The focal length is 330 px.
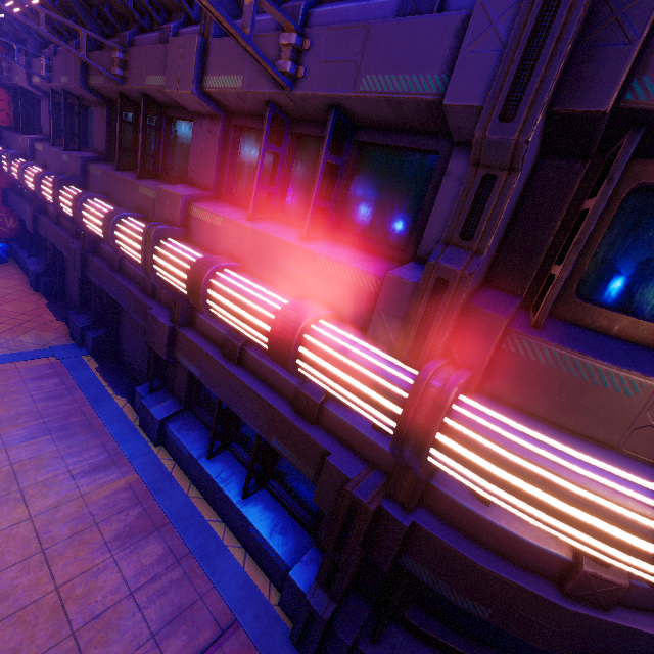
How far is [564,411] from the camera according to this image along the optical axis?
107 inches

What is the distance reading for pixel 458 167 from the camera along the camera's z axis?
3.32m

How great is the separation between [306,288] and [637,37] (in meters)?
3.37

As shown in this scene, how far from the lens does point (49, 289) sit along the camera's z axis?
1249 cm

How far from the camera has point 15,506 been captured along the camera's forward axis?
5496 millimetres

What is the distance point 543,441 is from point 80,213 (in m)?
9.30

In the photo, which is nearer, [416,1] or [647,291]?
[647,291]

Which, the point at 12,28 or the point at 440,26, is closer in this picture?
the point at 440,26

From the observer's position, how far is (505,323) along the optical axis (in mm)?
2711

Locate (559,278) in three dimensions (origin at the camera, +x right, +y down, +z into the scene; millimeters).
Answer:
(1916, -400, 2695)

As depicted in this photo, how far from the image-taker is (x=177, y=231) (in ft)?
18.5

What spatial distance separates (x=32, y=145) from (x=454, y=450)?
1548 cm

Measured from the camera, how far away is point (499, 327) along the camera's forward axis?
108 inches

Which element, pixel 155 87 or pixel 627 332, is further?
pixel 155 87

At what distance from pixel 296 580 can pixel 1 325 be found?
11585 mm

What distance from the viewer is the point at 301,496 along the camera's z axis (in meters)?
5.78

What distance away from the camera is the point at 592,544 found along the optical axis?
2318mm

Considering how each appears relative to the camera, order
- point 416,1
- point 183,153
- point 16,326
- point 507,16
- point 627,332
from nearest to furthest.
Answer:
point 507,16, point 627,332, point 416,1, point 183,153, point 16,326

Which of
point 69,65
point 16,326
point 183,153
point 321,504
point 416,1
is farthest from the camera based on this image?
point 16,326

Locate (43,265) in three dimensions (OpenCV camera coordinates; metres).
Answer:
(-11.35, -2.47, 13.09)

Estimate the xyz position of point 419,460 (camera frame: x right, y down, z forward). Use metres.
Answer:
(0.80, 1.15, 2.83)

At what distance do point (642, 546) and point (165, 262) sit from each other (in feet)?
20.2

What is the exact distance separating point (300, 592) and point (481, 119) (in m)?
6.12
